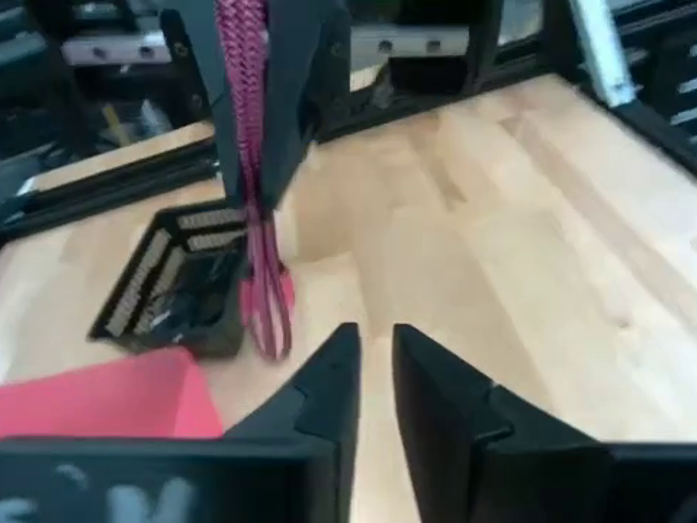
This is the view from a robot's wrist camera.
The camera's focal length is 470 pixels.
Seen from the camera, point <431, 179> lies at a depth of 0.468 metres.
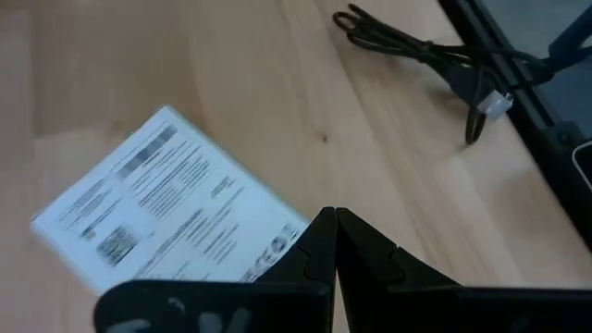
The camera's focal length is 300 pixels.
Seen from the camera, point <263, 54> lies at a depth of 0.196 metres.
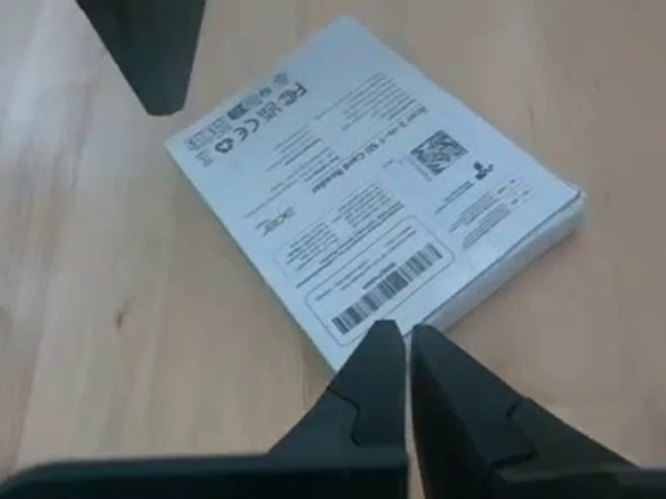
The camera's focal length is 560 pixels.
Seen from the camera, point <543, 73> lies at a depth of 0.195 metres.
